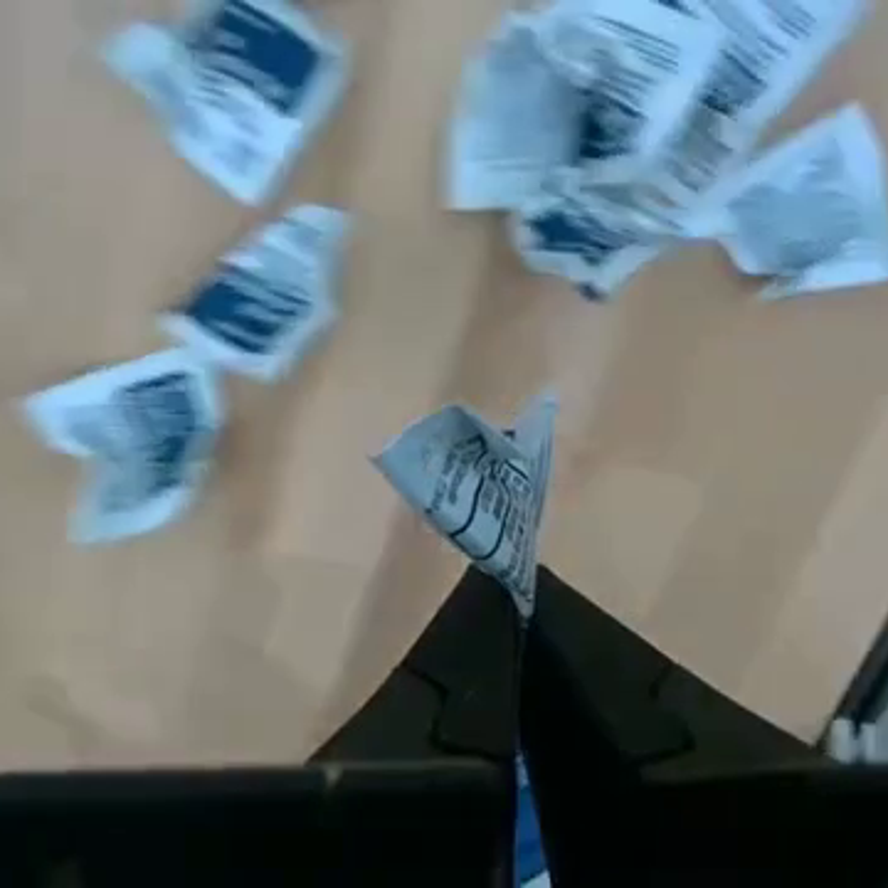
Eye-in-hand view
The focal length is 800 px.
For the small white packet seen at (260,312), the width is 3 cm.
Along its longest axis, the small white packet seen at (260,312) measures 5 cm.
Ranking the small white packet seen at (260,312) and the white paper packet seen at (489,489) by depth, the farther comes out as the small white packet.
